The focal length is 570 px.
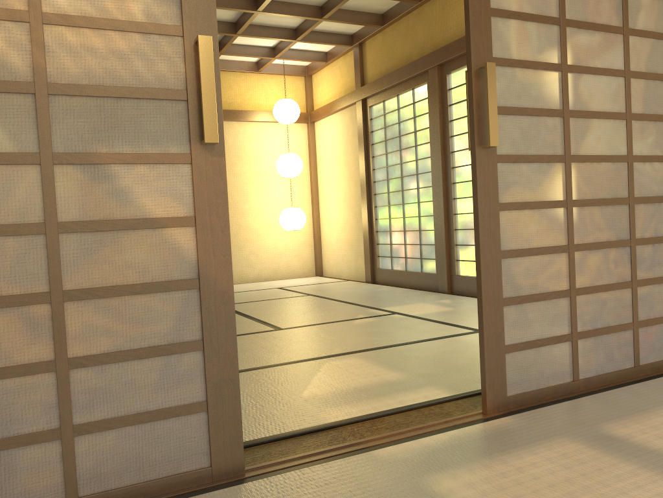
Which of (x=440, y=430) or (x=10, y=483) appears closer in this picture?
(x=10, y=483)

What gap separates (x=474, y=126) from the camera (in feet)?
6.87

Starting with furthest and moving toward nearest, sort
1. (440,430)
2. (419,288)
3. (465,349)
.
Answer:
(419,288) → (465,349) → (440,430)

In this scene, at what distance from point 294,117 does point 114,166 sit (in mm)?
6161

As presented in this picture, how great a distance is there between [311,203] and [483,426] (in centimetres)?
655

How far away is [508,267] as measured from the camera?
2.19 meters

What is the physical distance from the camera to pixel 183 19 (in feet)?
5.36

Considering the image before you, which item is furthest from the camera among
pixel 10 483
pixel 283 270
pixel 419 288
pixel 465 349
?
pixel 283 270

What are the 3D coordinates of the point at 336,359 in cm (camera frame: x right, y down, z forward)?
(3, 60, 314)

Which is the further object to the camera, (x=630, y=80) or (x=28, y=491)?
(x=630, y=80)

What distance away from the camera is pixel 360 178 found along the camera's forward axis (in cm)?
710

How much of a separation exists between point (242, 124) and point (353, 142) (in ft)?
5.46

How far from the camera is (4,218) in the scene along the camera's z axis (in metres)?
1.46

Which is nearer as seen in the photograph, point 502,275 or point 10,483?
point 10,483

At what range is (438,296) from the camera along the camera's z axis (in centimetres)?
549

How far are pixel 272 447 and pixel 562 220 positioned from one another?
1.42 meters

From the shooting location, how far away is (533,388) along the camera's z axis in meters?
2.25

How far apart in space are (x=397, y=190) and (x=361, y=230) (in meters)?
0.95

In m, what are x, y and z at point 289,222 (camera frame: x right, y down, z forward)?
(-0.55, -0.34, 7.53)

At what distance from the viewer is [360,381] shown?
2672 millimetres

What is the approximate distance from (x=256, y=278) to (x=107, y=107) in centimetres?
654

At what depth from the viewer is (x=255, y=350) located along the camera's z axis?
3484 millimetres

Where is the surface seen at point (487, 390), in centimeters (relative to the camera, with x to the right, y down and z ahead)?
(58, 53, 213)
